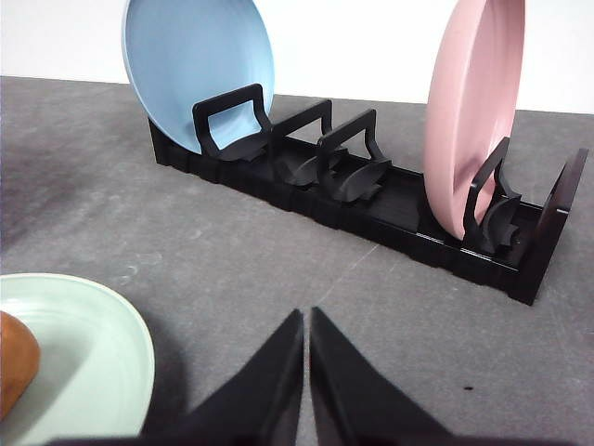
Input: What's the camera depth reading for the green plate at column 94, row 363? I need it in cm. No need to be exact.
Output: Approx. 25 cm
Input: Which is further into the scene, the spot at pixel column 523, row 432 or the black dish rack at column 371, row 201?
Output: The black dish rack at column 371, row 201
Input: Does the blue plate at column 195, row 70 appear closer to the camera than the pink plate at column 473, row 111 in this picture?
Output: Nope
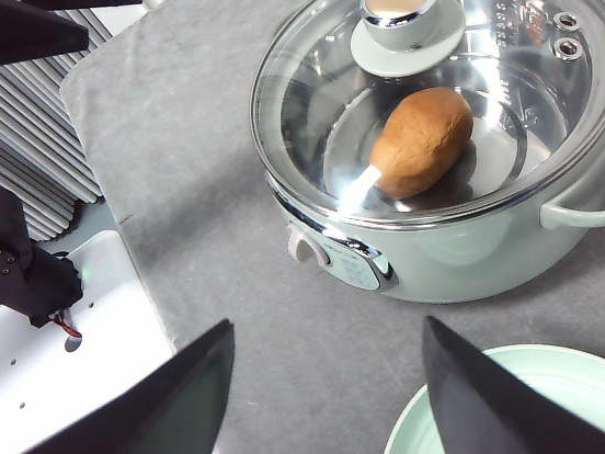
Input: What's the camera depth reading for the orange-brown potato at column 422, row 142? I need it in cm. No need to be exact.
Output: Approx. 34 cm
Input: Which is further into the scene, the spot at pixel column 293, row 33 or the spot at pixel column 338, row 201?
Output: The spot at pixel column 293, row 33
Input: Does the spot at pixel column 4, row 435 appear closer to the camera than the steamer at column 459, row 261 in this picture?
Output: Nope
